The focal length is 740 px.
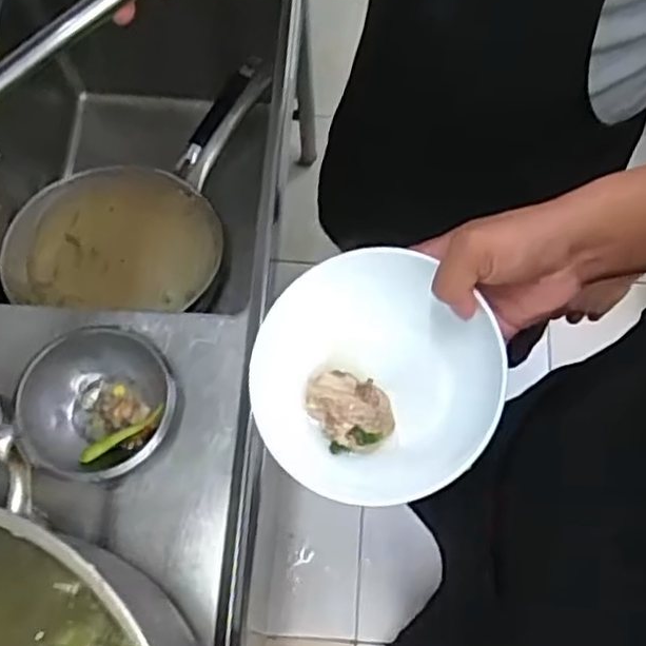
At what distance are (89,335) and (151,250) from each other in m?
0.32

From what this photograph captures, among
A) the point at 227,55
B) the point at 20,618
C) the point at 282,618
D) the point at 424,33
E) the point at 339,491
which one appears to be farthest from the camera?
the point at 282,618

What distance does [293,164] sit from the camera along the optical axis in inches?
74.22

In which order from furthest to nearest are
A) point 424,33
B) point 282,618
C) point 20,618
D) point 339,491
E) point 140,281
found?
point 282,618 > point 140,281 > point 424,33 > point 20,618 > point 339,491

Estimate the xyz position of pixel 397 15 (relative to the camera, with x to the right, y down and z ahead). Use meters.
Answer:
(0.081, -0.331, 0.791)

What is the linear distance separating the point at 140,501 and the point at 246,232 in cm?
51.0

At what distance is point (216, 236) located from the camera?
105.3cm

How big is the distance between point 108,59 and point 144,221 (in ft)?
0.98

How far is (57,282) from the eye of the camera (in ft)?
3.37

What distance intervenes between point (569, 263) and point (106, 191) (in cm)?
76.5

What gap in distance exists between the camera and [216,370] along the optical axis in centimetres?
79.4

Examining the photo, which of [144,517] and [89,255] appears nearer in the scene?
[144,517]

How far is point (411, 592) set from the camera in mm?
1570

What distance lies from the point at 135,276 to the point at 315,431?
58.7 cm

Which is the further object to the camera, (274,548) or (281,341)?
(274,548)

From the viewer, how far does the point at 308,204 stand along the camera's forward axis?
6.299ft

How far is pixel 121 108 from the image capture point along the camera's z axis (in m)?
1.24

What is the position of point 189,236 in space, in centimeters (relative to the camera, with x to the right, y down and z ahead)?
(-18.9, -12.2, 105.0)

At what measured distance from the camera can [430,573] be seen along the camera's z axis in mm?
1587

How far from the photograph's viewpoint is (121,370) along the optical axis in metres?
0.78

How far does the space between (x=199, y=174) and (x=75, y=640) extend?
69.7 cm

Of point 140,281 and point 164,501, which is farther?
point 140,281

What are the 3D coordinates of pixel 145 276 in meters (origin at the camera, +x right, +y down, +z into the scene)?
(-0.246, -0.065, 1.037)
